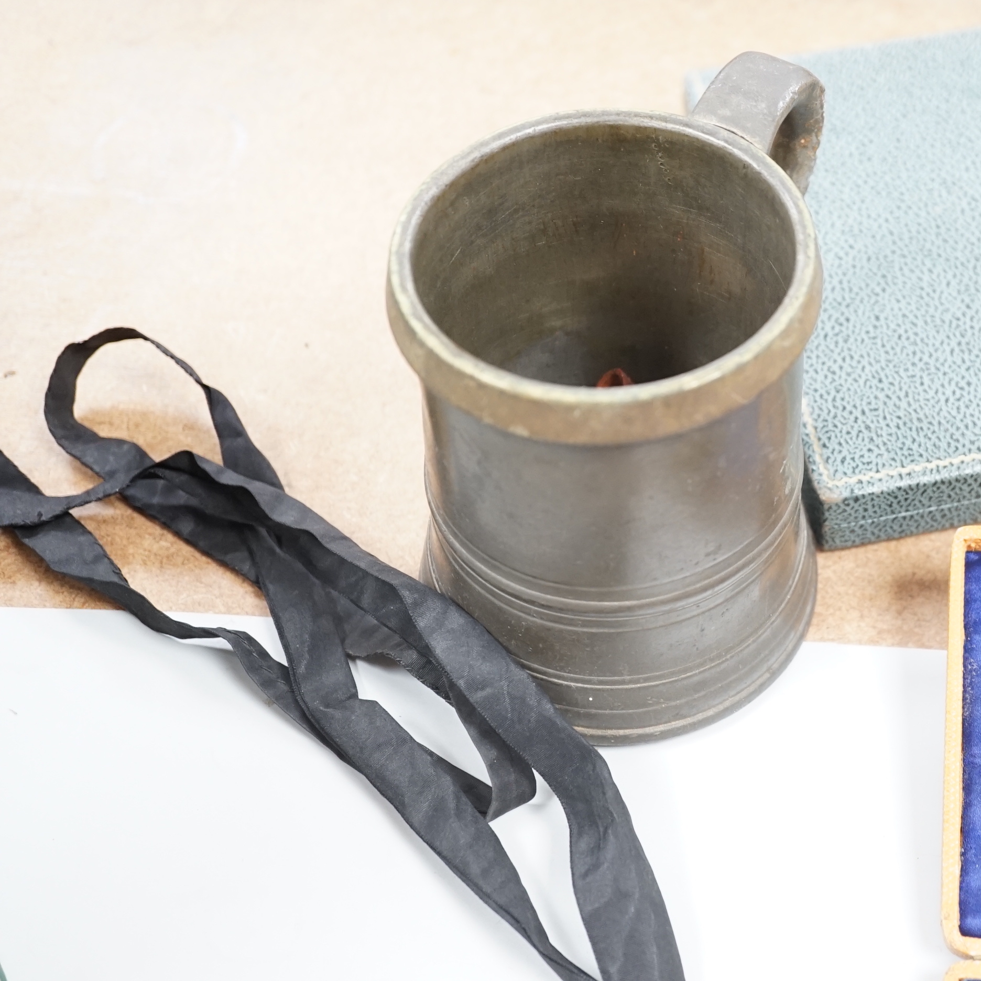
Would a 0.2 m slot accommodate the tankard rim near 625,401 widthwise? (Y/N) Y
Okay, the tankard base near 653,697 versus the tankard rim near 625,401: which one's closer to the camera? the tankard rim
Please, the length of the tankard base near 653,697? approximately 0.095 m
